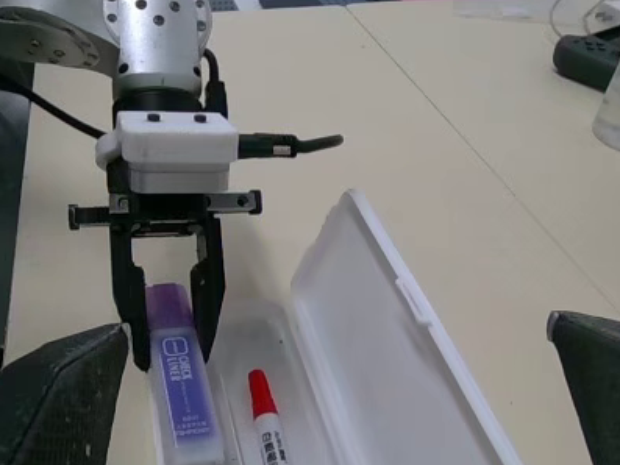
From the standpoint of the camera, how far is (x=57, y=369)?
0.075 meters

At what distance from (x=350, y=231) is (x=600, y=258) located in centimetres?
22.7

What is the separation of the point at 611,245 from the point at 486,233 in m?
0.091

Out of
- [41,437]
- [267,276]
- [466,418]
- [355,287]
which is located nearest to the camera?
[41,437]

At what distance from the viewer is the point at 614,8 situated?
0.808 meters

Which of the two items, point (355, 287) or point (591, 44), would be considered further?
point (591, 44)

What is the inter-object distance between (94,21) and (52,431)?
0.878 ft

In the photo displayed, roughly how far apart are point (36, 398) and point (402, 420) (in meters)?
0.218

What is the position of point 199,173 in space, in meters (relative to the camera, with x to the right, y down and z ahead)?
(-0.048, -0.025, 0.267)

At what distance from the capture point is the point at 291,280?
0.405 m

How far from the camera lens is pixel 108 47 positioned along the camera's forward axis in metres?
0.300

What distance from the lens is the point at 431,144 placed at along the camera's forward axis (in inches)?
22.23

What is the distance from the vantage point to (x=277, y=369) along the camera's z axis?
0.344 meters

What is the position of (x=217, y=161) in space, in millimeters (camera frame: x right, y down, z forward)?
(-39, -30, 261)

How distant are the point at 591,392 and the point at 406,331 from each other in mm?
178

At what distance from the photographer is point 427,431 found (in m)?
0.247

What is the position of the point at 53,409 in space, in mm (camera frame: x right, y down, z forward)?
(-30, 21, 70)

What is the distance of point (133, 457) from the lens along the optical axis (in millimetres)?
294

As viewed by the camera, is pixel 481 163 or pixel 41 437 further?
pixel 481 163

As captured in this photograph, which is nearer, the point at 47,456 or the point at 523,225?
the point at 47,456

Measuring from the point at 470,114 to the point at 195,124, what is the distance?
1.343 feet

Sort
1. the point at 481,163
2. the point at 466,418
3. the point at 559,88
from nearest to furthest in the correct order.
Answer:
the point at 466,418, the point at 481,163, the point at 559,88

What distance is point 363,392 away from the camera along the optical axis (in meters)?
0.298
